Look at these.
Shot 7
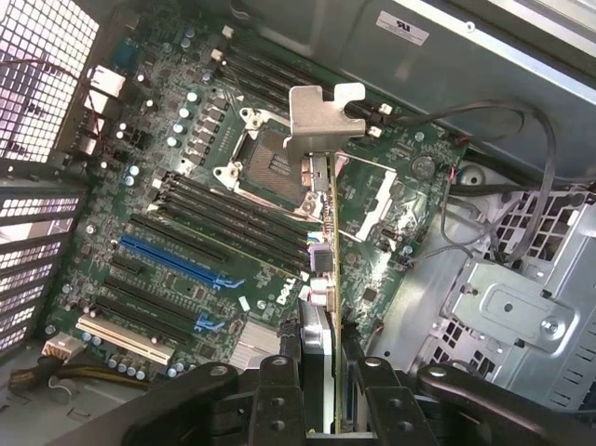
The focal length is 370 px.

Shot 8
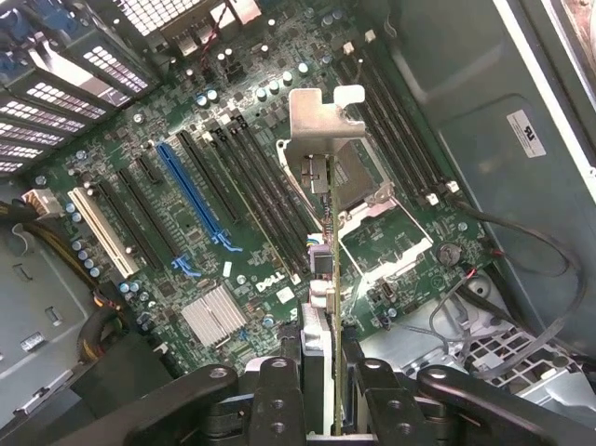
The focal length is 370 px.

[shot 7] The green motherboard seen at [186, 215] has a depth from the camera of 32.0 centimeters.
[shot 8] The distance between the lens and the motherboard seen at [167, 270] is 32.5 centimeters.
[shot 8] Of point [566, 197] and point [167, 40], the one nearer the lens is point [566, 197].
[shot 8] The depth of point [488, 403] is 8.9 centimeters.
